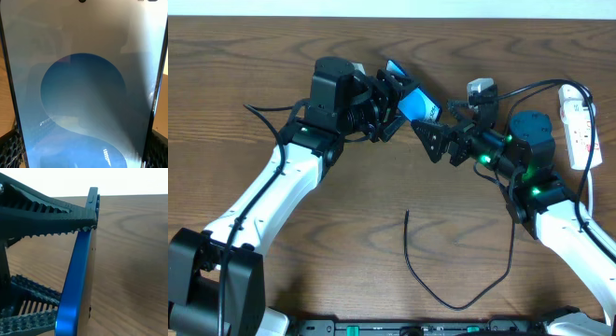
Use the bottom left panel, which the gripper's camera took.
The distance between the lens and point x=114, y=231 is 48.7 centimeters.
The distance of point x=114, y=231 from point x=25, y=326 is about 36.9 centimeters.
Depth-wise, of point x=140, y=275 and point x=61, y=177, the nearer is point x=140, y=275.
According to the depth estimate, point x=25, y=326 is 14.9 centimeters from the camera.
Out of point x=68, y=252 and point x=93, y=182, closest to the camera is point x=68, y=252.
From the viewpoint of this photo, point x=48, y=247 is 55.9 centimeters away.
